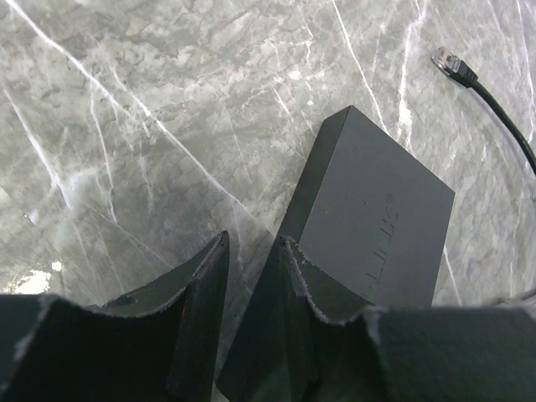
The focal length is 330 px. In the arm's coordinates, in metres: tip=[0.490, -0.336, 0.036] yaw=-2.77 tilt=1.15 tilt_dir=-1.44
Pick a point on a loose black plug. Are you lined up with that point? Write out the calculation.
Loose black plug: pixel (452, 67)
Going straight down, the gripper lands at: (237, 244)
Error right in the image ~ 0.189 m
Error up in the image ~ 0.159 m
Image right, in the arm's axes = (cos(yaw), sin(yaw)) = (cos(-2.77), sin(-2.77)) = (-0.932, -0.363)
Image up, in the arm's axes = (-sin(yaw), cos(yaw)) = (0.363, -0.932)
Move = error right * image right + error up * image up = 0.189 * (-0.932, -0.363) + 0.159 * (0.363, -0.932) = (-0.118, -0.217) m
Goal = tip + move = (0.490, -0.336) + (-0.118, -0.217) = (0.372, -0.553) m
Distance to move = sqrt((-0.118)**2 + (-0.217)**2) = 0.247 m
Lined up (within 0.02 m)? 0.247 >= 0.02, so no
